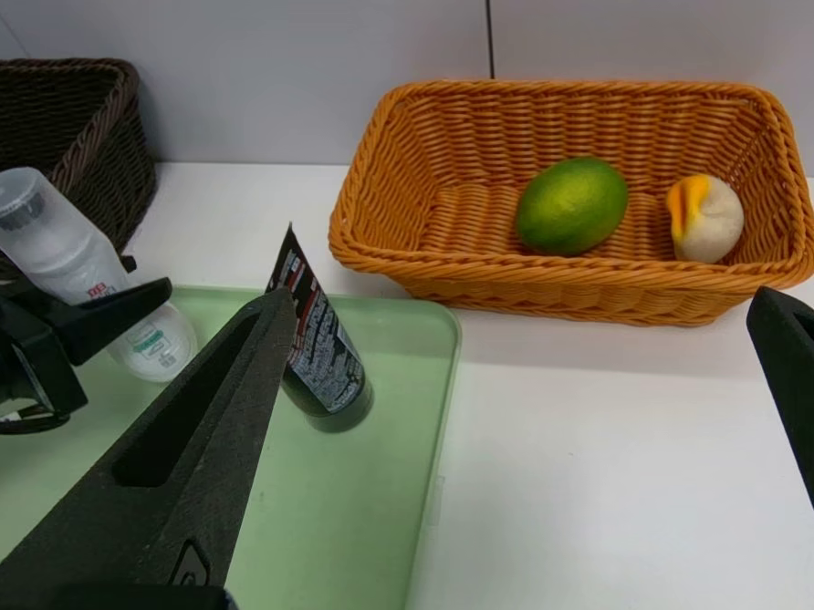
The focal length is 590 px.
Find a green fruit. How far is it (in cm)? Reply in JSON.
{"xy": [570, 211], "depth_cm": 40.2}
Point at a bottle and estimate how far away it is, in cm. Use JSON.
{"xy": [19, 211], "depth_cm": 28.2}
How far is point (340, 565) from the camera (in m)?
0.339
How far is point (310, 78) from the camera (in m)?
0.484
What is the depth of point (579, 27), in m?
0.421
